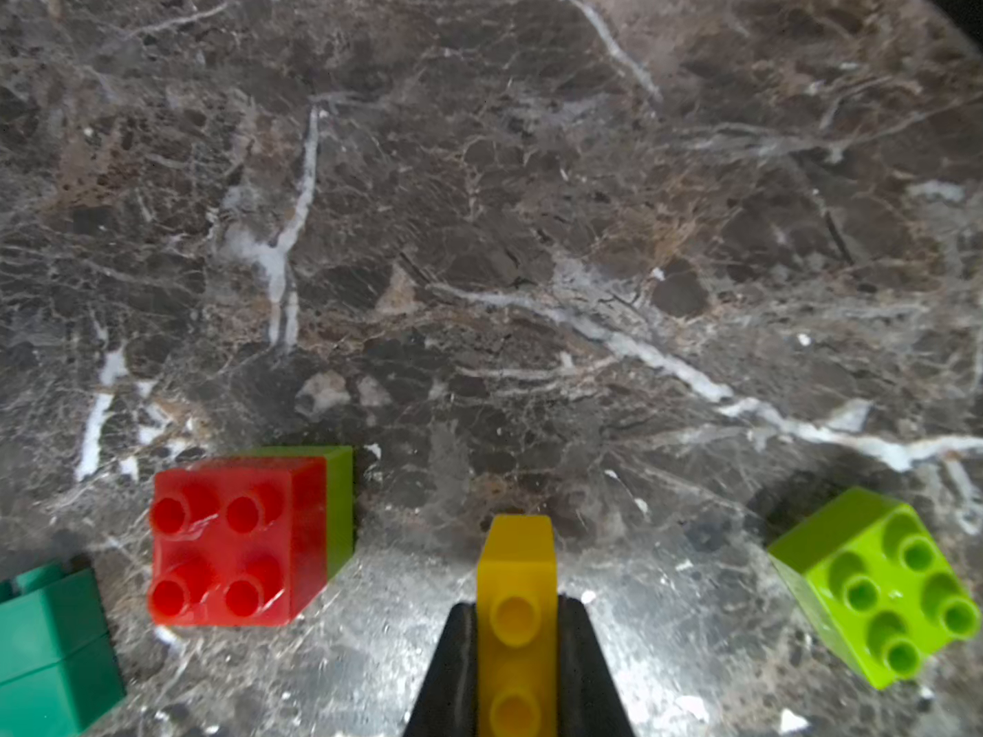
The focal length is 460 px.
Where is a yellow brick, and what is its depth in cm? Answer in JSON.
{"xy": [516, 572], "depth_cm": 7.9}
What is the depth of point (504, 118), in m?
0.14
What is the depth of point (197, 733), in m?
0.14
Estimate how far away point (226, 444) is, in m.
0.14
